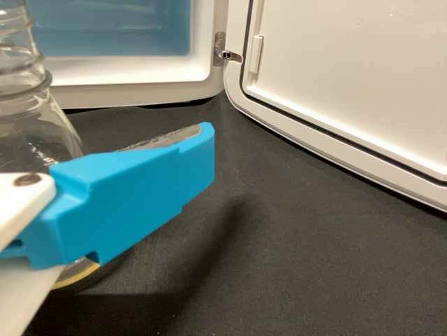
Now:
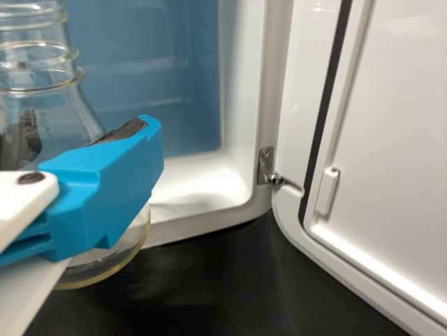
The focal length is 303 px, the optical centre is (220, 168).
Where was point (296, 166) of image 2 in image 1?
[238, 39]
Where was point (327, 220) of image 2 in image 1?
[257, 78]
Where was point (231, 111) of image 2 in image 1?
[197, 15]
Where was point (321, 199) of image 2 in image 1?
[252, 60]
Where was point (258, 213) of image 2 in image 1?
[215, 91]
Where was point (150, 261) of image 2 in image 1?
[133, 114]
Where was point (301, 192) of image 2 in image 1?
[241, 61]
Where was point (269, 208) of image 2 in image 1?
[223, 91]
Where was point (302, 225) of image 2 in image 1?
[241, 87]
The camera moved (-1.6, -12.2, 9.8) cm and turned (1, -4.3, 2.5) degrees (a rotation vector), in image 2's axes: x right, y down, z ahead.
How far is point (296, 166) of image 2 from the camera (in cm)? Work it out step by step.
In image 1: (238, 39)
Lens distortion: small
With the camera's turn undone = (238, 39) rotated by (-1, 4.3, -2.5) degrees = (255, 43)
Shift in y = 43 - 166 = -123 px
Pixels from centre = 43 - 168 = -125 px
Depth = (focal length * move down - pixels from centre * move ahead) / shift = (303 * (-12.2) - (-125) * 9.8) / (-123) = (-3696.6 - (-1225)) / (-123) = -2471.6 / (-123) = 20.1 cm
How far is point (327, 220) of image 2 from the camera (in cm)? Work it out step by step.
In image 1: (257, 78)
Lens distortion: small
With the camera's turn undone = (257, 78) rotated by (-1, 4.3, -2.5) degrees = (276, 81)
Shift in y = 81 - 220 = -139 px
Pixels from centre = 81 - 168 = -87 px
Depth = (focal length * move down - pixels from centre * move ahead) / shift = (303 * (-12.2) - (-87) * 9.8) / (-139) = (-3696.6 - (-852.6)) / (-139) = -2844 / (-139) = 20.5 cm
